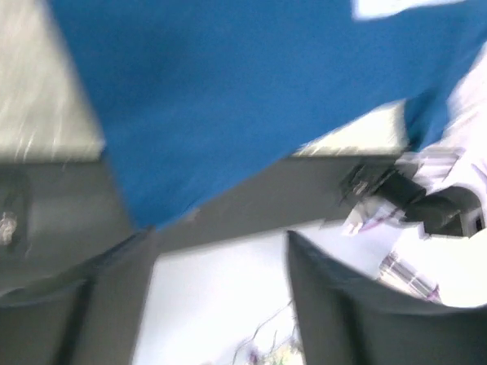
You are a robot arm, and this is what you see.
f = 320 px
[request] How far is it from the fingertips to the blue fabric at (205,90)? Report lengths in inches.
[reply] 6.1 inches.
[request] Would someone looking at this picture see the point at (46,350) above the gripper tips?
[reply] No.
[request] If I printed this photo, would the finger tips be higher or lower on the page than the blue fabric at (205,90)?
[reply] Lower.
